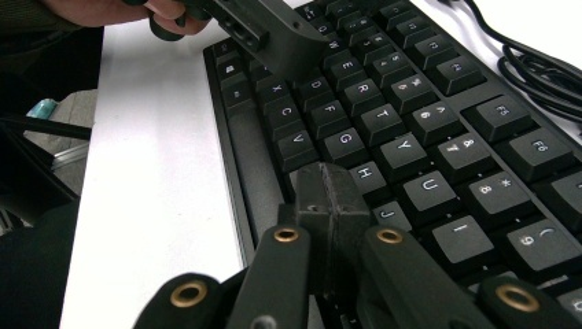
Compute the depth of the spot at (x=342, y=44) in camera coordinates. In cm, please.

It's roughly 16.2 cm from the lens.

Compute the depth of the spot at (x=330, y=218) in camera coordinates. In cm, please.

It's roughly 7.1 cm from the lens.

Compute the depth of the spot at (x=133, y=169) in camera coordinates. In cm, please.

It's roughly 17.5 cm from the lens.

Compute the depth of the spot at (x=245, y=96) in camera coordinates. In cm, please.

It's roughly 16.0 cm from the lens.

